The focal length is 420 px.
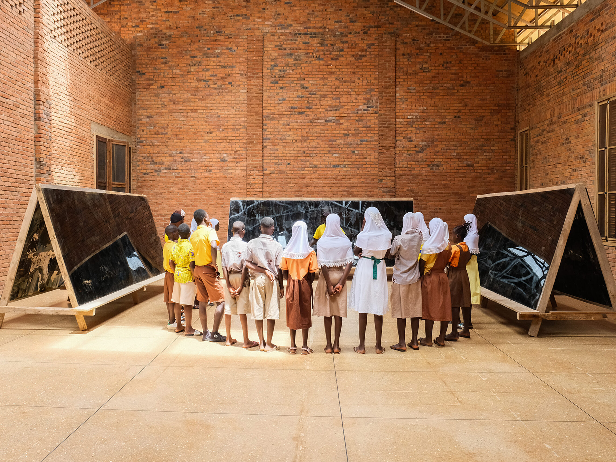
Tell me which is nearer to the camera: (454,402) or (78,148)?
(454,402)

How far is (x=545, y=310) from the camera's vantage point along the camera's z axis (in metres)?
5.83

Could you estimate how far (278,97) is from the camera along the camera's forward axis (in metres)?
12.5

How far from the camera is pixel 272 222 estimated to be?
4921 millimetres

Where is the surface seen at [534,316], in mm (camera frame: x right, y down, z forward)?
(2953, 1121, 5598)

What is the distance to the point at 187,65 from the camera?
41.2 ft

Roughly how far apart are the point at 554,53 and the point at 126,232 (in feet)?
35.5

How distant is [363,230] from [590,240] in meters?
3.17

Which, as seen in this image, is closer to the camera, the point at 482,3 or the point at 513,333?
the point at 513,333

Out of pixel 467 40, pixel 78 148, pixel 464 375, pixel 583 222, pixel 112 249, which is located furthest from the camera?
pixel 467 40

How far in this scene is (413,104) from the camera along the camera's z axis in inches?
491

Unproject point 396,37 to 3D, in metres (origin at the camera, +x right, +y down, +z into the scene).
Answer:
(2.57, -5.66, 12.45)

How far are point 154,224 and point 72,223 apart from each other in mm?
2869

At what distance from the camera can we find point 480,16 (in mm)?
11345

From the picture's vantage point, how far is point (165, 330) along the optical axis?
5.94m

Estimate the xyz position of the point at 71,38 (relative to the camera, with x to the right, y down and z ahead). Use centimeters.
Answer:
(-546, -444, 963)

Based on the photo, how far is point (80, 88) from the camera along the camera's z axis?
10.1 meters

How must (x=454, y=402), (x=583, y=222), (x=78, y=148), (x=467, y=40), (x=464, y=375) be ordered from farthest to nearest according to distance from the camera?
(x=467, y=40) → (x=78, y=148) → (x=583, y=222) → (x=464, y=375) → (x=454, y=402)

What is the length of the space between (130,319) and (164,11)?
10.1 meters

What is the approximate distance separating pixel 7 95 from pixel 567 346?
32.6 ft

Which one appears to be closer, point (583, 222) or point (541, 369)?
point (541, 369)

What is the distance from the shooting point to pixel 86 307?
5642mm

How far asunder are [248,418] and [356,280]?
7.00 ft
